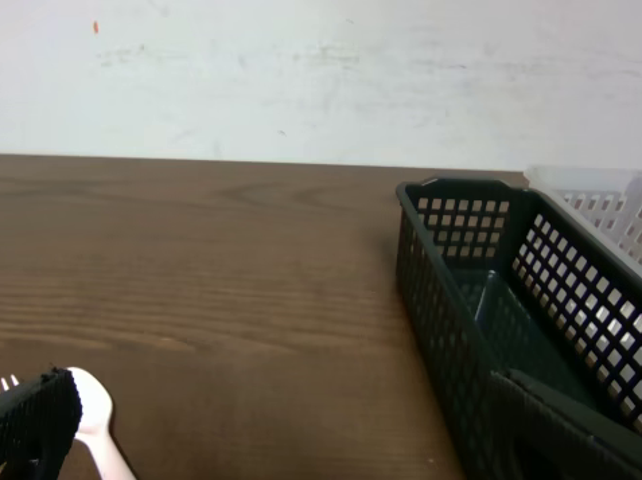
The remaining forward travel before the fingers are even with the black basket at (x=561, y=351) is 7.2 in.
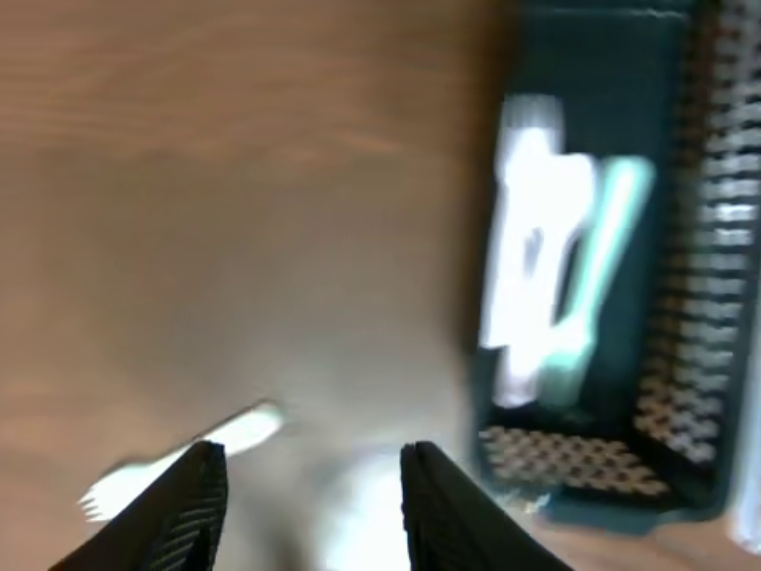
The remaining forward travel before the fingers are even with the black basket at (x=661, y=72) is 10.5 in.
